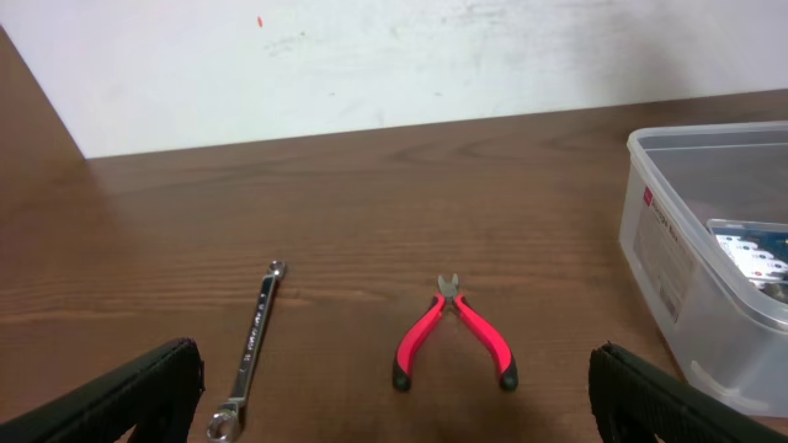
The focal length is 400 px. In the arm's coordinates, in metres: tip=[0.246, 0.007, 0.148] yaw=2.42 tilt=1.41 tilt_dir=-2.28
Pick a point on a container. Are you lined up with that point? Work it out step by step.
Container: pixel (709, 170)
Where the gripper would land if lowered straight down: below the image
Error right in the image ≈ 0.240 m
Error up in the image ≈ 0.223 m
Image right, in the arm's axes = (cos(yaw), sin(yaw)) = (cos(2.42), sin(2.42)) = (-0.751, 0.661)
Image up, in the arm's axes = (-sin(yaw), cos(yaw)) = (-0.661, -0.751)
Move = error right * image right + error up * image up = 0.240 * (-0.751, 0.661) + 0.223 * (-0.661, -0.751) = (-0.328, -0.009) m
New position = tip + move = (0.246, 0.007) + (-0.328, -0.009) = (-0.082, -0.002) m
Distance to move = sqrt((-0.328)^2 + (-0.009)^2) = 0.328 m
Lined up (within 0.02 m)? 0.328 >= 0.02, so no
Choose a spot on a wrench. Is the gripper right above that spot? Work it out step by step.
Wrench: pixel (225, 425)
Where the gripper would land if lowered straight down: below the image
Error right in the image ≈ -0.125 m
Error up in the image ≈ 0.072 m
Image right, in the arm's axes = (cos(yaw), sin(yaw)) = (cos(2.42), sin(2.42)) = (-0.751, 0.661)
Image up, in the arm's axes = (-sin(yaw), cos(yaw)) = (-0.661, -0.751)
Move = error right * image right + error up * image up = -0.125 * (-0.751, 0.661) + 0.072 * (-0.661, -0.751) = (0.046, -0.137) m
New position = tip + move = (0.246, 0.007) + (0.046, -0.137) = (0.292, -0.130) m
Distance to move = sqrt(0.046^2 + (-0.137)^2) = 0.145 m
Lined up (within 0.02 m)? 0.145 >= 0.02, so no
